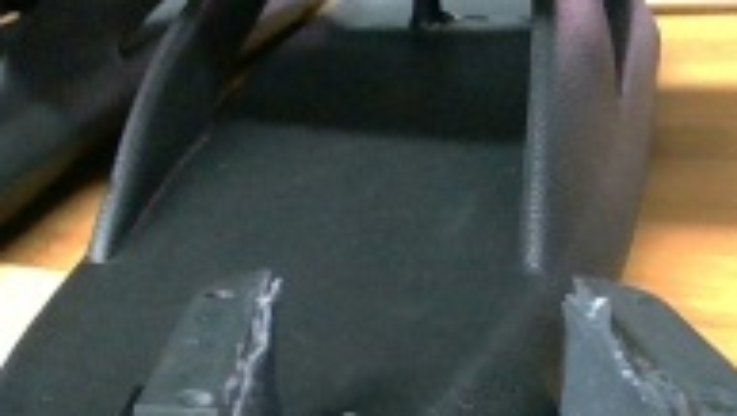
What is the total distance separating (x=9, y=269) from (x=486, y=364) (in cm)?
14.0

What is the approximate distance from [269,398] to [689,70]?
0.203 metres

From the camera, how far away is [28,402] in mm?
129

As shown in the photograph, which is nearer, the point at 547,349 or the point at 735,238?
the point at 547,349

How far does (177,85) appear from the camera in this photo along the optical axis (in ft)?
0.672

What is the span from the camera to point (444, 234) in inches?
6.36

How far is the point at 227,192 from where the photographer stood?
0.192m

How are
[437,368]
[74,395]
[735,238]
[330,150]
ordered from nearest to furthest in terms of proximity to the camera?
[437,368]
[74,395]
[735,238]
[330,150]

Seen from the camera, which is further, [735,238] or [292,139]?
[292,139]

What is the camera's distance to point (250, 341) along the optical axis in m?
0.082

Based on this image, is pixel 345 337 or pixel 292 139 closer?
pixel 345 337

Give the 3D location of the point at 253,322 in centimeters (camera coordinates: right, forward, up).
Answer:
(-1.2, 8.6, -1.2)

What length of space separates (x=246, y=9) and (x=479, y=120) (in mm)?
72

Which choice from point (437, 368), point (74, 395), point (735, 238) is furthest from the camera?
point (735, 238)

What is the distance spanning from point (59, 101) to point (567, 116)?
0.461 ft

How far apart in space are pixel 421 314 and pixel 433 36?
5.50 inches

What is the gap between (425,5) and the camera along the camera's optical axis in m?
0.253

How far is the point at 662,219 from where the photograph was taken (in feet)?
0.606

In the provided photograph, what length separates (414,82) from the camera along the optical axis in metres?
0.227

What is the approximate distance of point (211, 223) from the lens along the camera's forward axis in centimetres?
18.2

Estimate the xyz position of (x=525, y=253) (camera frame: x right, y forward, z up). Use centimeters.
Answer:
(2.5, 13.1, -0.7)

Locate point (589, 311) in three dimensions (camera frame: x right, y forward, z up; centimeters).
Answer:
(2.5, 9.3, -1.2)

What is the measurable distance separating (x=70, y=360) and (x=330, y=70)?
0.408 feet
